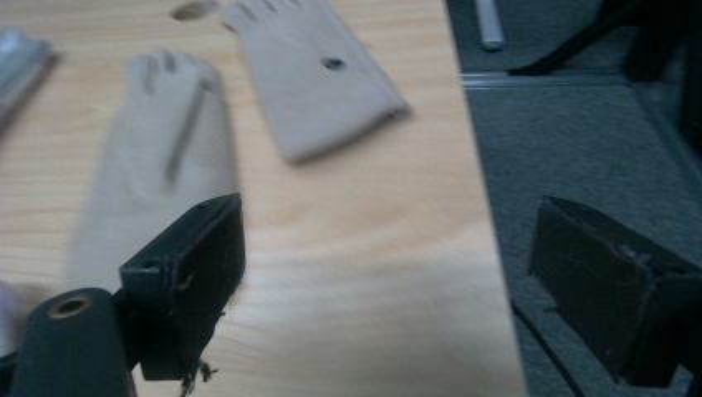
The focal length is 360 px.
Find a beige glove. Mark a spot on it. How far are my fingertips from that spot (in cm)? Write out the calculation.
Where the fingertips would meet: pixel (378, 225), depth: about 11.2 cm
Beige glove: pixel (328, 93), depth: about 23.8 cm
Forward = object depth - fingertip depth = 23.8 - 11.2 = 12.6 cm
Right of the fingertips: about -2.3 cm
Down from the fingertips: about -7.8 cm
Total distance = sqrt(forward^2 + right^2 + down^2) = sqrt(12.6^2 + (-2.3)^2 + (-7.8)^2) = 15.0 cm
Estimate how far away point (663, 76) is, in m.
1.051
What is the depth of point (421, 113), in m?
0.235
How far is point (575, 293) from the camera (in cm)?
7.7
